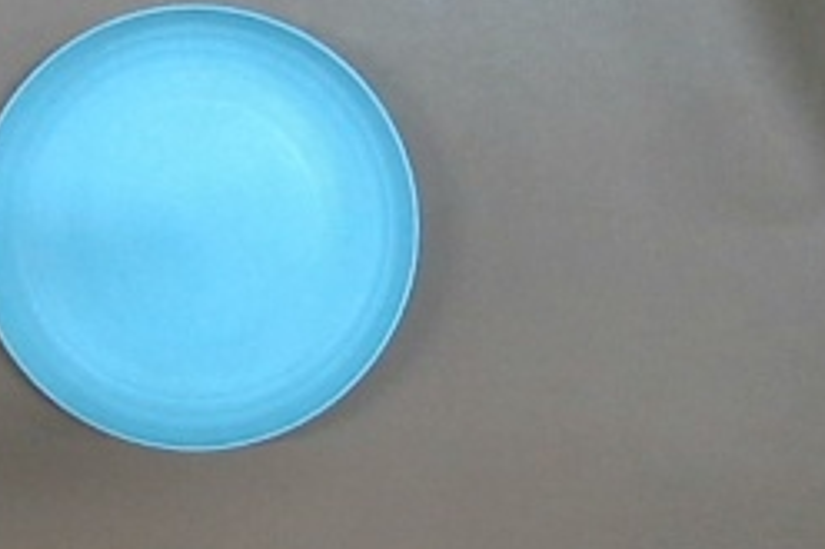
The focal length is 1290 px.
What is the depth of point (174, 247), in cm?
59.4
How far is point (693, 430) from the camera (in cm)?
61.2
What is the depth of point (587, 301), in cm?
60.2
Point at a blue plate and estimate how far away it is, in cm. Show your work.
Pixel: (197, 227)
Edges: (194, 8), (194, 447)
Size in pixels = 447 - 8 = 439 px
Actual size: about 20.1 cm
Distance from the camera = focal length * actual size / size in pixels = 1290 * 20.1 / 439 = 59.1 cm
